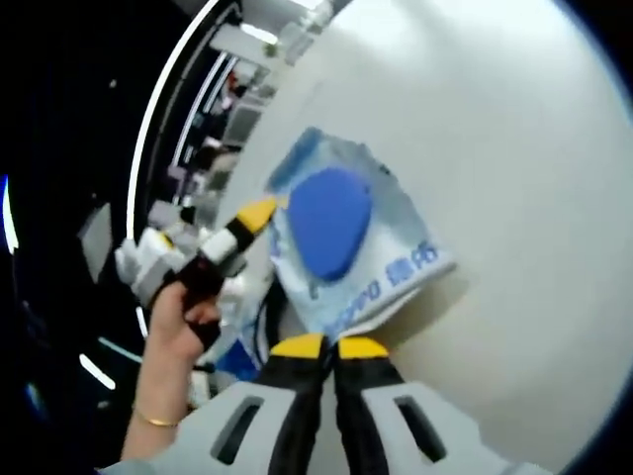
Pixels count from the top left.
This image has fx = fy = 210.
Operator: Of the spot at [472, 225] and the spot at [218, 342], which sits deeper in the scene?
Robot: The spot at [218, 342].
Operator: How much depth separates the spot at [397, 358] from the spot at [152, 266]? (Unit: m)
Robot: 0.041 m.
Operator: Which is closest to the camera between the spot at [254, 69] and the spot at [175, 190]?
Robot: The spot at [175, 190].
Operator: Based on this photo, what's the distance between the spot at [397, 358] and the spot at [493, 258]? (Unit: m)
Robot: 0.077 m.
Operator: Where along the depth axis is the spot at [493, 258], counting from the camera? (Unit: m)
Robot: 0.077 m.
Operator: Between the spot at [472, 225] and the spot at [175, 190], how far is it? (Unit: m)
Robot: 3.809 m.
